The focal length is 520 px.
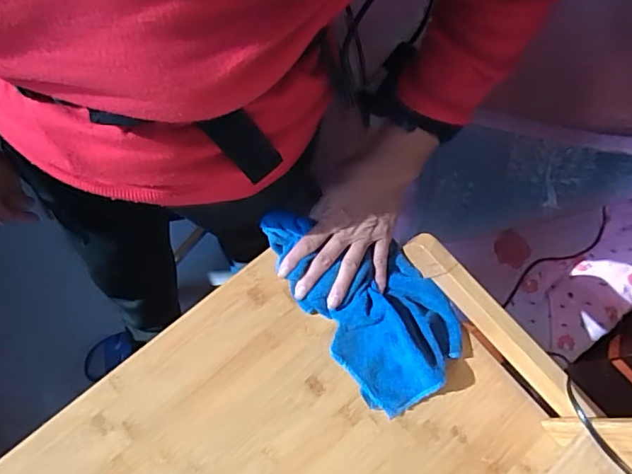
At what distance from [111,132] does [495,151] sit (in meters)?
0.670

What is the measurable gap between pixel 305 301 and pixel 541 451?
0.278 meters

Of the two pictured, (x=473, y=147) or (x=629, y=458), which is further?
(x=473, y=147)

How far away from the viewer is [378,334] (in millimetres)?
539

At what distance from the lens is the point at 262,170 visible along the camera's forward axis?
42.4 centimetres

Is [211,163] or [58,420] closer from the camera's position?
[211,163]

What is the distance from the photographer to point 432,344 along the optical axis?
0.537 metres

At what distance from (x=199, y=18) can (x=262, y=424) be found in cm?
39.5

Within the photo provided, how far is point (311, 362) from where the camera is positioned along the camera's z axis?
21.27 inches

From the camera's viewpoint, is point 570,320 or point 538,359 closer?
point 538,359

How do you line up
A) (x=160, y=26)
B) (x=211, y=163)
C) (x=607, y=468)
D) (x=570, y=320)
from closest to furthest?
1. (x=160, y=26)
2. (x=211, y=163)
3. (x=607, y=468)
4. (x=570, y=320)

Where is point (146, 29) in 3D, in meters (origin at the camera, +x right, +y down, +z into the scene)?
(-0.083, -0.101, 0.250)

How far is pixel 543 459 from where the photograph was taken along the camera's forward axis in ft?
1.759

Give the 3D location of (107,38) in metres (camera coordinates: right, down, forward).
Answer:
(-0.104, -0.099, 0.255)

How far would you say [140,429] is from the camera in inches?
19.79

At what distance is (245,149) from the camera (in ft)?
1.332

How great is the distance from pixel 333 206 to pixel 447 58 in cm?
17.9

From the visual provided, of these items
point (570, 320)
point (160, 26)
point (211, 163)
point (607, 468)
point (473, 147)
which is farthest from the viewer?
point (473, 147)

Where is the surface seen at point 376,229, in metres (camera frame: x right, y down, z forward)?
(0.062, -0.008, 0.539)

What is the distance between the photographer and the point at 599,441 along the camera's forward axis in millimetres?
468

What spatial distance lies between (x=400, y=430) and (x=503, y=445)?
106mm

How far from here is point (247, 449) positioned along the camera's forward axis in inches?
19.96

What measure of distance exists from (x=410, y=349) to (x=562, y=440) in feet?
0.585
